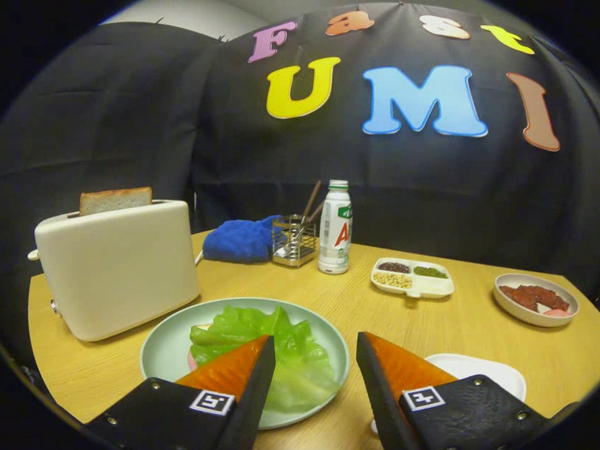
Operator: distance from camera to the round wooden worktop at (495, 338) in centimeters? Tell me briefly.
Robot: Somewhere near 20.2 centimetres.
Operator: i need the depth for the white bottle at (336, 229)
[centimeters] Tell me briefly.
Robot: Its depth is about 44.5 centimetres.
Operator: I'd like the distance from the camera to the spot at pixel (413, 228). [centimeters] Tell me briefly.
Robot: Roughly 59.5 centimetres.
Operator: Estimate the distance that separates the blue cloth at (240, 240) and the round wooden worktop at (495, 338). [centimeters] Tell me briefly.
Robot: Roughly 52.2 centimetres.
Operator: Measured from the camera, is the blue cloth at (240, 240) farther than the cream toaster at (117, 268)? Reply YES or NO.
Robot: YES.
Operator: Please report the distance between the lens and the pale green plate at (165, 343). [centimeters] Tell me briefly.
Robot: The depth is 19.6 centimetres.
Operator: I want to know how far the pale green plate at (165, 343) is from the white bottle at (336, 229). [centimeters] Tell me briefly.
Robot: About 36.0 centimetres.
Operator: What distance is the spot at pixel (493, 260) from the camera at in centimeters? Tell me briefly.
Robot: 48.7 centimetres, roughly.
